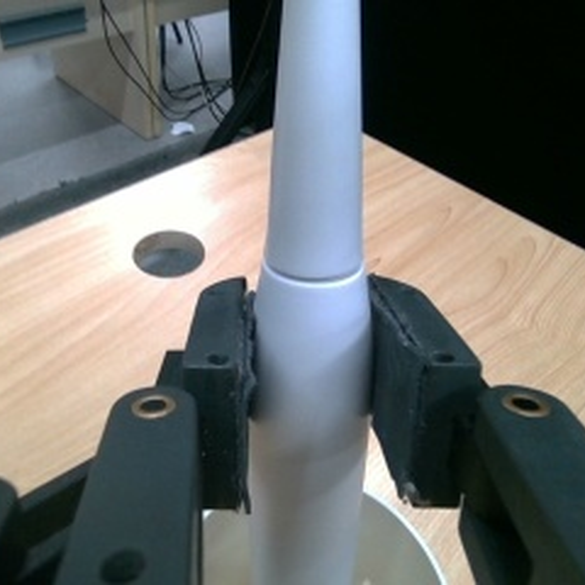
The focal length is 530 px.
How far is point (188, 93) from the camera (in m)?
1.74
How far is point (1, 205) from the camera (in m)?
1.34
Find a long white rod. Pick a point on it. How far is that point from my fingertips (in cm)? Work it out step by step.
Where the fingertips would meet: pixel (296, 327), depth: about 11.4 cm
Long white rod: pixel (310, 422), depth: about 9.4 cm
Ahead = object depth - fingertip depth = 9.4 - 11.4 = -2.0 cm
Right of the fingertips: about 0.1 cm
Down from the fingertips: about 1.6 cm
Total distance = sqrt(ahead^2 + right^2 + down^2) = sqrt((-2.0)^2 + 0.1^2 + 1.6^2) = 2.6 cm
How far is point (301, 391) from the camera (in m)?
0.09
